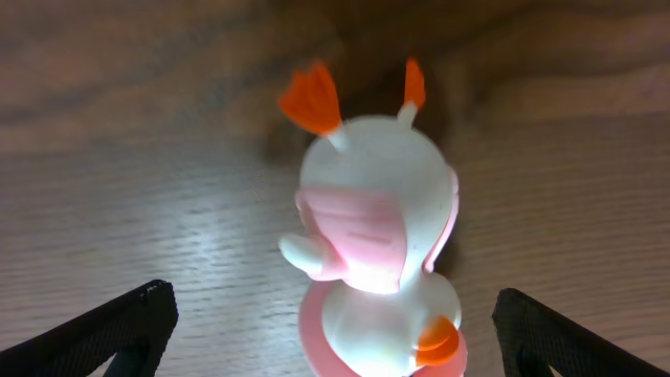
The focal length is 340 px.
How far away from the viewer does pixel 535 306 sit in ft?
0.26

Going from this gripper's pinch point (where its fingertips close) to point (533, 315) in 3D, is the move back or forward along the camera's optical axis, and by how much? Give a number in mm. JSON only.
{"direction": "back", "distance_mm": 17}

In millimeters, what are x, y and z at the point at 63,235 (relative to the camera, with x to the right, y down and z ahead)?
(-120, 21, 150)

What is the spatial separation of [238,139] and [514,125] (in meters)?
0.12

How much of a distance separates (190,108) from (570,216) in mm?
173

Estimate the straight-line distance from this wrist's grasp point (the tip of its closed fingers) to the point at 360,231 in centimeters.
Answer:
2.5

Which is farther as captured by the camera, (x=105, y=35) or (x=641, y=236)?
(x=641, y=236)

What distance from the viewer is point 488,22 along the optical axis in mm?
130

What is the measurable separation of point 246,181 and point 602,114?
0.501 ft

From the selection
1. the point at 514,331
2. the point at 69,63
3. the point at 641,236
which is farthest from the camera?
the point at 641,236

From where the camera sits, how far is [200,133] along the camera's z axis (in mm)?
139

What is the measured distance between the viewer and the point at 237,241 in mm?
153

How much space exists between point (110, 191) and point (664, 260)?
0.26 meters

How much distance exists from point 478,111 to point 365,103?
0.05 metres

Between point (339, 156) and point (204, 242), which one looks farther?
point (204, 242)

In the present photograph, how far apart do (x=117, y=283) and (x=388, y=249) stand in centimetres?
13.2

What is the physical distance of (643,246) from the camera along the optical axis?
160 millimetres

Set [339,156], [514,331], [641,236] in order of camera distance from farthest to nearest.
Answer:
[641,236] > [339,156] > [514,331]

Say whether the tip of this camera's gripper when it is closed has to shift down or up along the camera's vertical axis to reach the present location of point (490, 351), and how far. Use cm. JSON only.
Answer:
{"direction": "down", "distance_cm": 5.1}

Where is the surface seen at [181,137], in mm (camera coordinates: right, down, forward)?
(-62, -20, 139)

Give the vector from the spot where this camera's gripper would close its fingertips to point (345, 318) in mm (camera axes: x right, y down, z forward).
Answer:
(5, 12, 26)

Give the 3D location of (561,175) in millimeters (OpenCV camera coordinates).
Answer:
(101, -5, 149)

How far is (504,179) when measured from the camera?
14.8 centimetres

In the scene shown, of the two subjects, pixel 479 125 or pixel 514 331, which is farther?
pixel 479 125

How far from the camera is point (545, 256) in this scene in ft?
0.53

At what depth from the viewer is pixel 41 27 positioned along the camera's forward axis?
4.95 inches

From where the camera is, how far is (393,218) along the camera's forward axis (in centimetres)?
10.3
